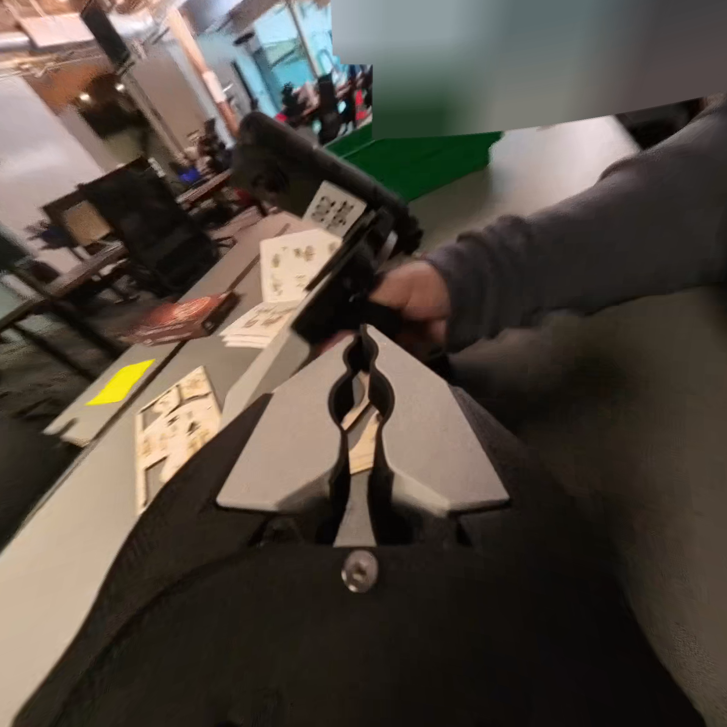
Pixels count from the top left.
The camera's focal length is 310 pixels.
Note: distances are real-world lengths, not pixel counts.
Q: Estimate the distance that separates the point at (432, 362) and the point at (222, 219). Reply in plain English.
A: The distance from the point at (432, 362) to the point at (222, 219) is 569.4 centimetres.
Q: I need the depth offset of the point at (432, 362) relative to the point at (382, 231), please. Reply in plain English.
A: From the camera, the point at (432, 362) is more distant than the point at (382, 231) by 7.3 centimetres.
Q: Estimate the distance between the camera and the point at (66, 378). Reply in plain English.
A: The point at (66, 378) lies at roughly 275.7 centimetres from the camera.
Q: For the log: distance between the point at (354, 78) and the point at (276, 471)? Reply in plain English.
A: The point at (276, 471) lies at a distance from the point at (354, 78) of about 564.4 centimetres.
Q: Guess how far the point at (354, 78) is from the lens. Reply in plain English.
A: From where the picture was taken, the point at (354, 78) is about 414.6 centimetres away.
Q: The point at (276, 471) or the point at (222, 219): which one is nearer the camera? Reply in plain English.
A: When the point at (276, 471) and the point at (222, 219) are compared by distance to the camera, the closer is the point at (276, 471).
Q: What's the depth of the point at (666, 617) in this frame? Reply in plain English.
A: The distance between the lens and the point at (666, 617) is 11.3 centimetres.
